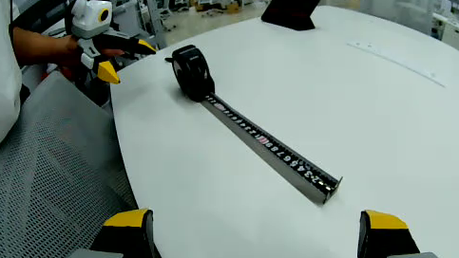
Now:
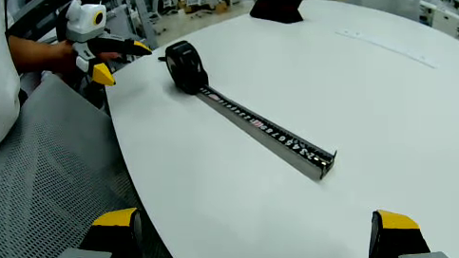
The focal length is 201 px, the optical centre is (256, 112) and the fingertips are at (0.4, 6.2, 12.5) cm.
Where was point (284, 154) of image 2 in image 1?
[288, 175]
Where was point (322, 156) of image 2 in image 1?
[327, 181]
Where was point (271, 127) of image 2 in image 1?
[276, 145]
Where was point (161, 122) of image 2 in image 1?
[164, 126]
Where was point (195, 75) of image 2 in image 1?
[201, 82]
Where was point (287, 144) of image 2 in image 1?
[292, 165]
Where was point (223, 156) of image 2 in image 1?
[225, 171]
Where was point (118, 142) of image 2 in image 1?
[118, 142]
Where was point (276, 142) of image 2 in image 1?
[280, 162]
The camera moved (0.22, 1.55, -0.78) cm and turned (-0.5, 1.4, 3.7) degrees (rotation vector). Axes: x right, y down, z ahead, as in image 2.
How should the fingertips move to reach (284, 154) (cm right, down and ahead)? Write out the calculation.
Same point in image 1: (288, 175)
Lens distortion: too large to triangulate
Estimated depth: about 21.0 cm
Right of the camera = (x - centre x) * depth / focal length = (284 - 256) * 21.0 / 201 = 2.9 cm
Down from the camera = (y - centre y) * depth / focal length = (154 - 112) * 21.0 / 201 = 4.4 cm
From the fingertips = (right, down, depth) - fingertips = (2.9, 4.4, 21.0) - (0.4, 6.2, 12.5) = (2.5, -1.8, 8.5) cm
Would the fingertips close on that exact spot? no
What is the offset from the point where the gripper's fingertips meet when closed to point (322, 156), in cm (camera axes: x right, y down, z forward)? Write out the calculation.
Same point in image 1: (327, 181)
Lens distortion: too large to triangulate
Estimated depth: about 19.0 cm
Right of the camera: about 6.6 cm
Down from the camera: about 4.4 cm
From the fingertips = (right, down, depth) - fingertips = (6.6, 4.4, 19.0) - (0.4, 6.2, 12.5) = (6.2, -1.8, 6.5) cm
Would the fingertips close on that exact spot? no
